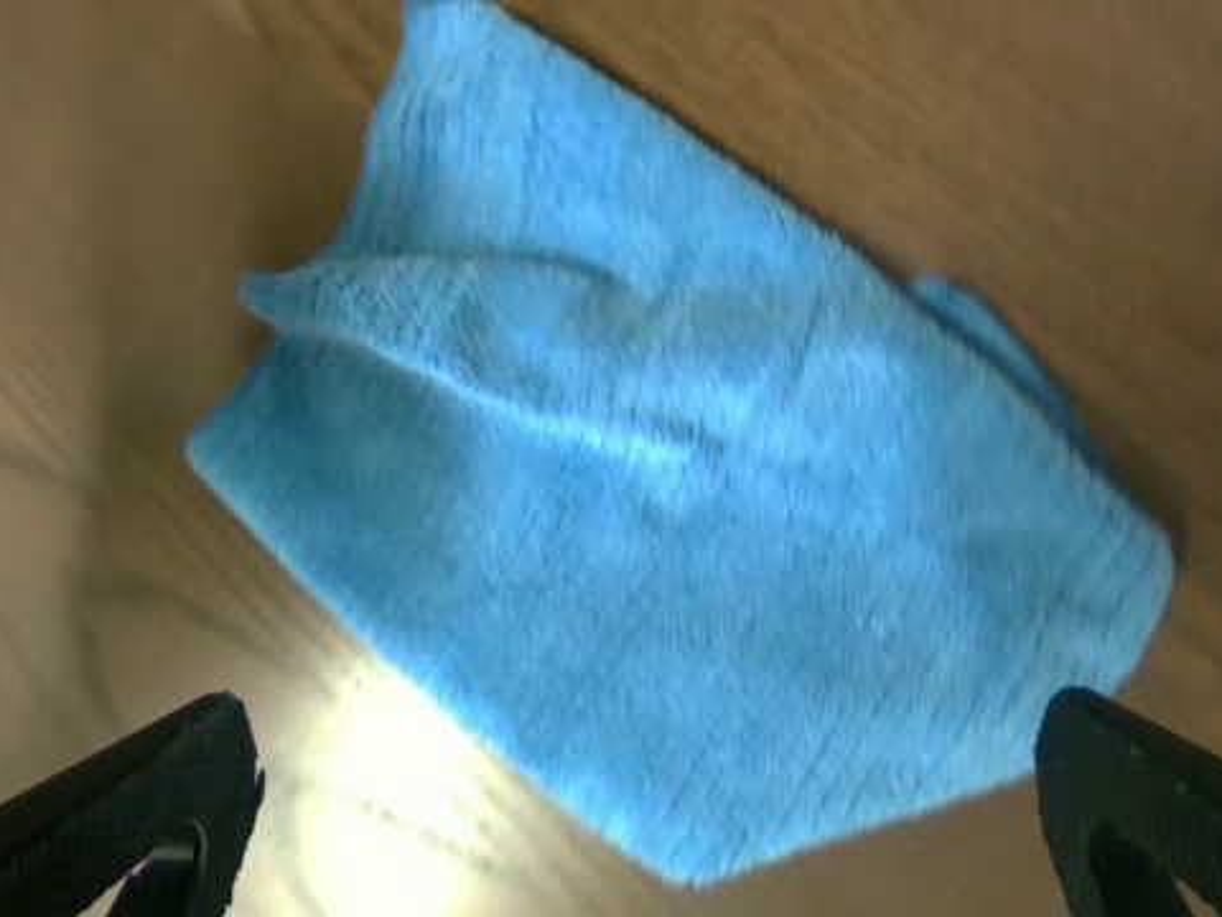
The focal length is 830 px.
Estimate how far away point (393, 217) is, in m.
0.307
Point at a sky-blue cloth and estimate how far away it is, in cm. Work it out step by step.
Pixel: (678, 482)
Edge pixels: (513, 763), (832, 236)
Apparent size = sqrt((832 - 513)^2 + (763 - 236)^2) = 616 px
Physical size ≈ 19.9 cm
Distance from the camera = focal length * physical size / apparent size = 830 * 19.9 / 616 = 26.8 cm
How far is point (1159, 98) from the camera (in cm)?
26.0
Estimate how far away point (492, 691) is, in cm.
27.4
